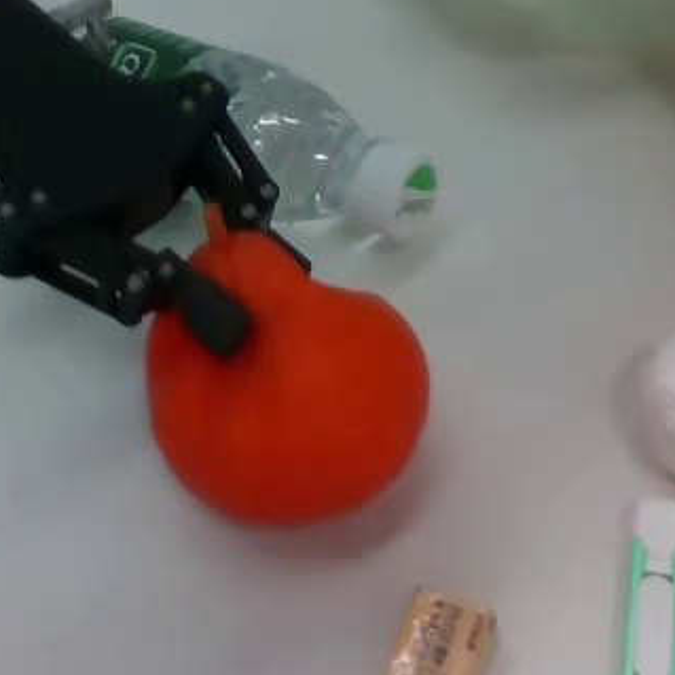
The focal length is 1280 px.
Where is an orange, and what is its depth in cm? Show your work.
Location: (295, 405)
Edges: (214, 508), (334, 289)
Span in pixels = √((334 − 214)² + (508 − 289)²) = 250 px
True span ≈ 6.9 cm
Distance = focal length × true span ÷ span in pixels = 1280 × 6.9 ÷ 250 = 35.3 cm
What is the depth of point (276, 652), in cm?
36.8
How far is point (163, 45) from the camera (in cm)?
49.6
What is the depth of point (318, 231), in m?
0.486
